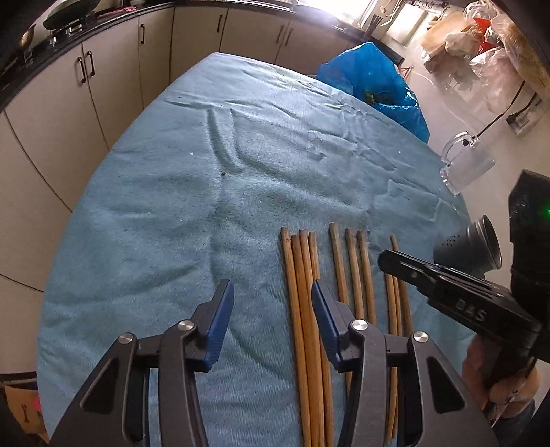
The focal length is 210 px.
### Work out which of pixel 246,81 and pixel 198,159 is closer to the camera.
pixel 198,159

### Assess if pixel 240,81 is at a larger distance from the camera than pixel 429,364. (yes/no)
Yes

### Is pixel 108,306 less than 20 centimetres out from the lens? (yes/no)
Yes

### How far is it from pixel 246,81 over to pixel 108,306 in centimetres? A rough figure will do. Just the number.
36

### I need to know: is pixel 186,284 nearer the camera than pixel 413,147 is? (yes/no)
Yes

### Next, the distance between pixel 198,159 and pixel 413,147. Measure in centimetres. A rough figure will do. Just the number.
45

### Not the pixel distance, the real one: how far is pixel 186,284 from pixel 429,364 in centimetres? A rough figure will do. Just the number.
16

